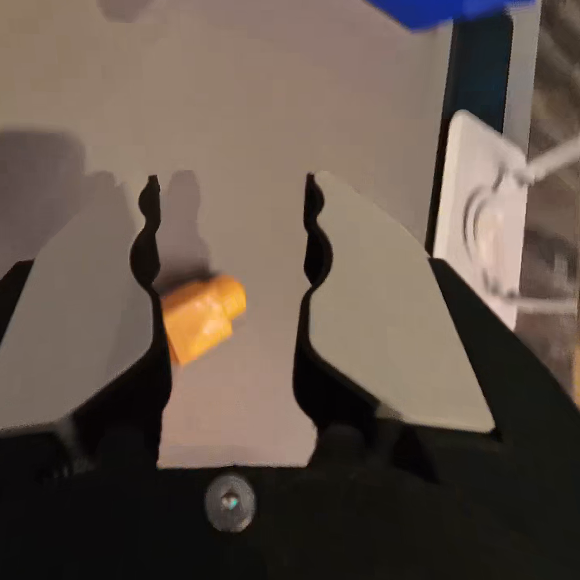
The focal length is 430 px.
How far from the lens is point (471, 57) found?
45.9 cm

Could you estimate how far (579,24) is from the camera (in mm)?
2500

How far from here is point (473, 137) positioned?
464 mm

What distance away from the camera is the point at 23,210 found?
20.8 centimetres

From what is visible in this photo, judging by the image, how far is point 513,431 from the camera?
0.234ft

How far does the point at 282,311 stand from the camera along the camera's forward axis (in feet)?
1.079

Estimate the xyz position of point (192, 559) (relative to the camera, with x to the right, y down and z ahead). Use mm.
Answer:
(-11, 27, 52)

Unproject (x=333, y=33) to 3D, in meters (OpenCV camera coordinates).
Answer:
(0.036, -0.215, 0.330)

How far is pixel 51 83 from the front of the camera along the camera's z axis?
0.672ft

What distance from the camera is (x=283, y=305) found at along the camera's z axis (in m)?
0.329

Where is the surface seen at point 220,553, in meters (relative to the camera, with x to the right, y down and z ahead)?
(-0.008, 0.027, 0.052)

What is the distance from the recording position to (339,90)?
13.42 inches
